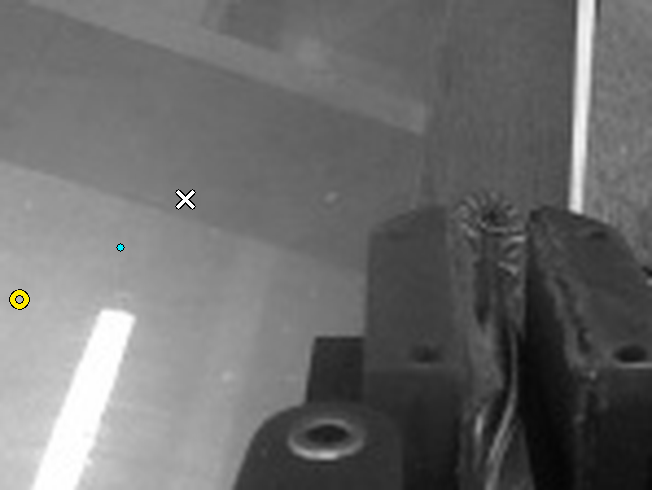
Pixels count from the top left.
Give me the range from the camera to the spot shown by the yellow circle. roughly 18.0 centimetres
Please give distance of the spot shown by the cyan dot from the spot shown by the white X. roughly 1.7 centimetres
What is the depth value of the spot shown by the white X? roughly 19.5 centimetres
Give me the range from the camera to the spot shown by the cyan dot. roughly 18.8 centimetres
